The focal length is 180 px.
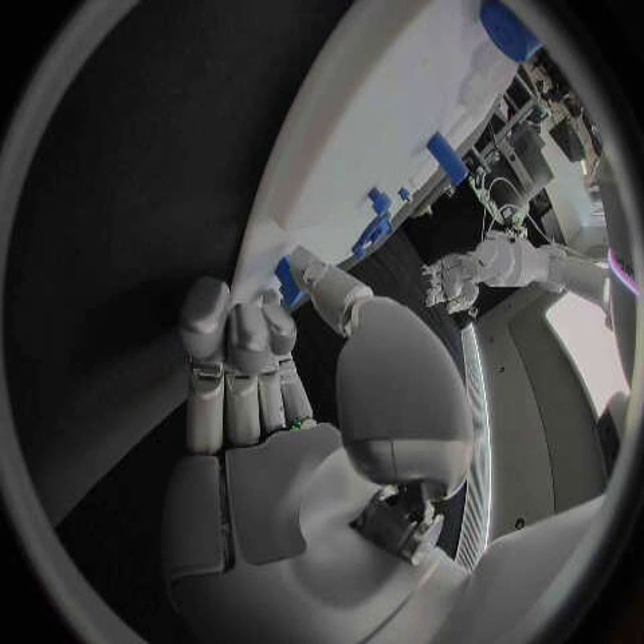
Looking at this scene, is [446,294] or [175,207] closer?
[175,207]

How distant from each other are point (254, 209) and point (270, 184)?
14 mm

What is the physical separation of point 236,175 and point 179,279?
48mm

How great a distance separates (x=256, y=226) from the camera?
82 millimetres

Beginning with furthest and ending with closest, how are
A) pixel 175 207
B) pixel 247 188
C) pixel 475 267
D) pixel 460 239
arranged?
1. pixel 460 239
2. pixel 475 267
3. pixel 247 188
4. pixel 175 207

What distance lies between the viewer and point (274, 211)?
7.2cm

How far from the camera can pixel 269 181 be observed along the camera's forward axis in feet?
0.217

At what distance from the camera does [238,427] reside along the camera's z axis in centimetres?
8.3

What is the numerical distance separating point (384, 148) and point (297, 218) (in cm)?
5.8

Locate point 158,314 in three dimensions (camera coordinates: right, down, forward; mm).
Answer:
(-83, -3, 73)

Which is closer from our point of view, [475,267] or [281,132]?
[281,132]

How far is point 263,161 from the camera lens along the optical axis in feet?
0.202

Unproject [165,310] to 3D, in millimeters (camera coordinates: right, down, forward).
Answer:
(-80, -5, 76)

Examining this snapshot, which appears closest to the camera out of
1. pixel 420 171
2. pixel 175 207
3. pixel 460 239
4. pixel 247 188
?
pixel 175 207

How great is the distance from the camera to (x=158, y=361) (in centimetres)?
9.8

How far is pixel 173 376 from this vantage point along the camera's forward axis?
0.131 m

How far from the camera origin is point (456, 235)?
2.137m

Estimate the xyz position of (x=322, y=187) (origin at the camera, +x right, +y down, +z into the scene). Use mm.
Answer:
(3, -46, 69)

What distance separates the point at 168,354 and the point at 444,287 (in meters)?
0.511

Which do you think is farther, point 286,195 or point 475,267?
point 475,267

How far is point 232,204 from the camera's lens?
0.067 meters

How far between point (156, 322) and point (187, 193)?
2.44 inches
